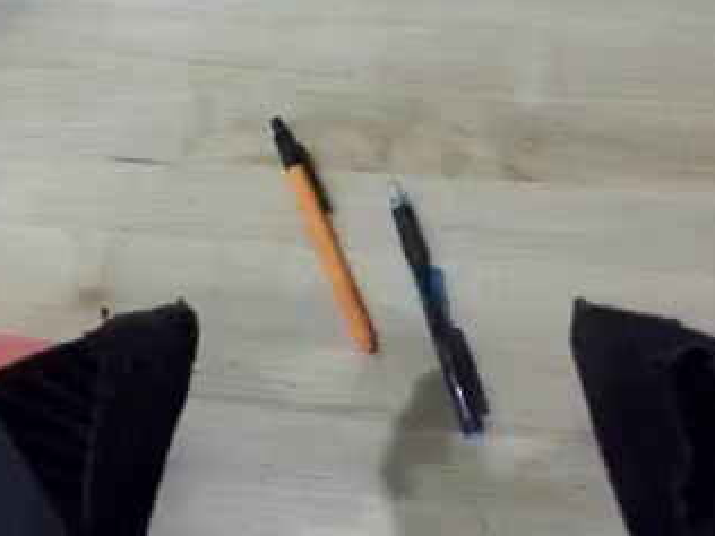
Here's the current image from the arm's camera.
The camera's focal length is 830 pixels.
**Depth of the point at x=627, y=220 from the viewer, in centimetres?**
approx. 43.5 cm

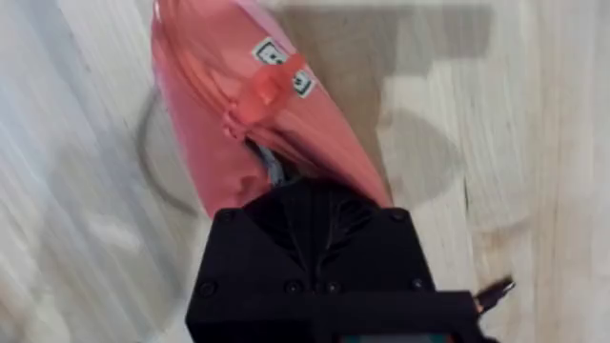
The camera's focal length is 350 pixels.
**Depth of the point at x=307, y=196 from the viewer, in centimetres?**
approx. 17.3 cm

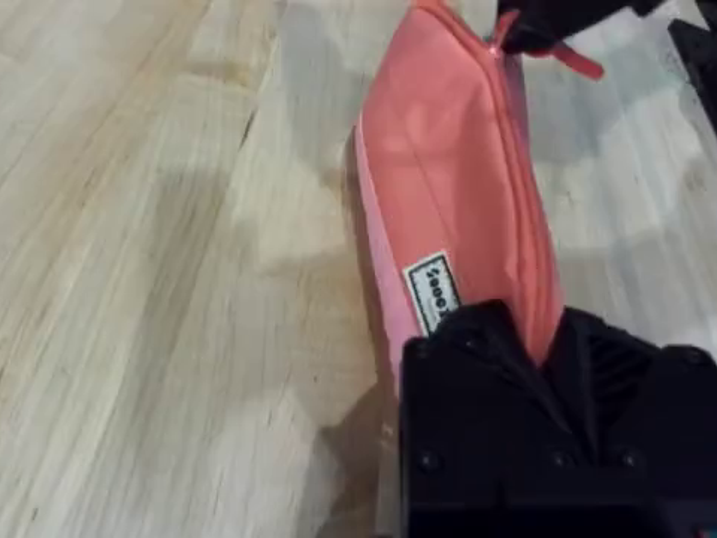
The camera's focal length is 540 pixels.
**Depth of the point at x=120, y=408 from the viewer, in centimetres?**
approx. 21.0 cm

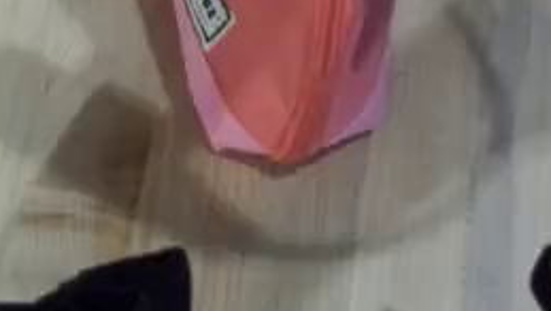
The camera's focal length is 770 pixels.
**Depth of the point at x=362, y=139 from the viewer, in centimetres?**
approx. 34.2 cm

